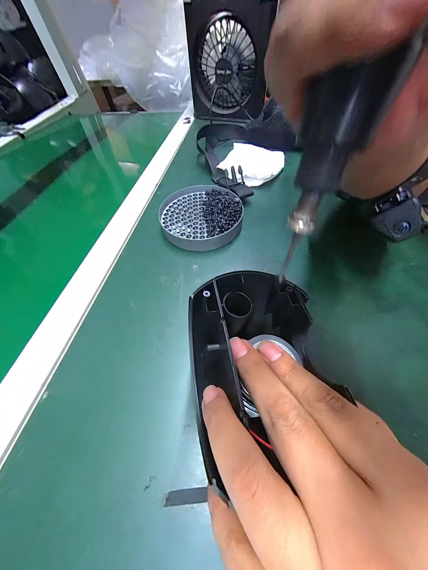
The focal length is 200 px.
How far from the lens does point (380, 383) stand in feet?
0.556

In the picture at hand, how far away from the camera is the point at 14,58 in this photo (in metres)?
0.543

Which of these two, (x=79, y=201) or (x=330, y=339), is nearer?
(x=330, y=339)

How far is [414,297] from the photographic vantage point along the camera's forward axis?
0.206 metres

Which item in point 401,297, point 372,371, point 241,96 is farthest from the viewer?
point 241,96

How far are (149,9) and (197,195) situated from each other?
0.779 metres

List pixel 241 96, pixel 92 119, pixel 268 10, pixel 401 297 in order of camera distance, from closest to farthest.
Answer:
pixel 401 297
pixel 268 10
pixel 241 96
pixel 92 119

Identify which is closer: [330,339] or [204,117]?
[330,339]

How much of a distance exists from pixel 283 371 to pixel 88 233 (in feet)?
3.824

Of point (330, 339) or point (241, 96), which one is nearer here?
point (330, 339)

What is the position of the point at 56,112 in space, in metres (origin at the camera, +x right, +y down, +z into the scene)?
(-0.458, -0.502, 0.580)

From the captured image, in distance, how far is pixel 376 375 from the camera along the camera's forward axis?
0.172 meters

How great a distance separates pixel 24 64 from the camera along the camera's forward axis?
22.06 inches

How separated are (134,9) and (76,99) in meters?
0.342

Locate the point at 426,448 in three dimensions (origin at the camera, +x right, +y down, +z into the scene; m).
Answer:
(0.157, 0.121, 0.148)

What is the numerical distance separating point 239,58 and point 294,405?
22.79 inches

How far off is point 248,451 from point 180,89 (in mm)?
845

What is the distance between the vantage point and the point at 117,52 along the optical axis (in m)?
0.610

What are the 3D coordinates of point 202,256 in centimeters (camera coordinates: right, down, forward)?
(-1.5, -3.5, 25.1)

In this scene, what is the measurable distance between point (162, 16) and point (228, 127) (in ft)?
1.937

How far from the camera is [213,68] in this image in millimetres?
403

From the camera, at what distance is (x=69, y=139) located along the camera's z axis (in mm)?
696

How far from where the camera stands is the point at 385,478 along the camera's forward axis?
6.7 centimetres
